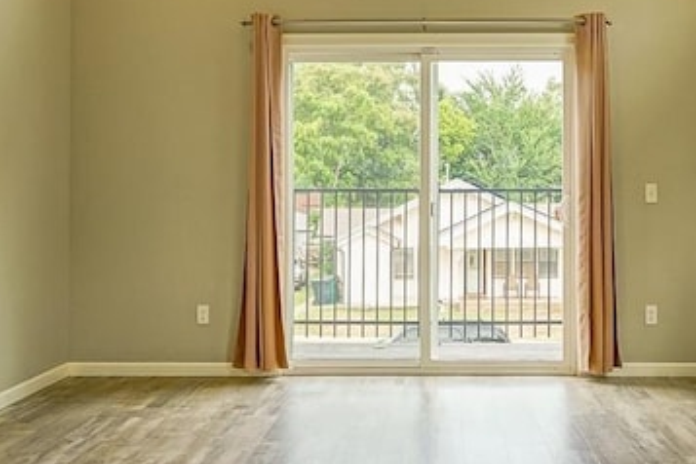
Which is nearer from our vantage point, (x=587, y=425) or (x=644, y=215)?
(x=587, y=425)

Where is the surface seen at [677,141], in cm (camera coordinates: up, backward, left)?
(56, -525, -205)

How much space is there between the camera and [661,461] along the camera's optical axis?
368cm

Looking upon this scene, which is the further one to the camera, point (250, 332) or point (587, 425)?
point (250, 332)

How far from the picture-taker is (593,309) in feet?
17.2

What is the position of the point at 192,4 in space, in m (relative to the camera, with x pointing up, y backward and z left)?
(1.43, -5.50, 0.97)

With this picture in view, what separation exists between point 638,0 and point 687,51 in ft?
1.45

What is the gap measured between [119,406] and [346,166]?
1.94 meters

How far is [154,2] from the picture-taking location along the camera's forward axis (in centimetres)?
553

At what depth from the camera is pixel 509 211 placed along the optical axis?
18.1 feet

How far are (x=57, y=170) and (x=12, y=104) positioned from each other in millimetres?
672

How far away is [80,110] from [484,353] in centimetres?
298

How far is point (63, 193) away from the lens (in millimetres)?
5571

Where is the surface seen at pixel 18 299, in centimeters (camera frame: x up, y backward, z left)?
(-36, -503, 180)

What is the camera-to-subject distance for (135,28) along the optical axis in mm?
5558

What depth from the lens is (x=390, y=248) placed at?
558cm

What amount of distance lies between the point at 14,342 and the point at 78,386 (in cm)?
54

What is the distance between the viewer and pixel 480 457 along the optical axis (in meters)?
3.79

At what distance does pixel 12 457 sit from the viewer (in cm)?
402

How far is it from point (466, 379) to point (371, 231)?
1099 mm
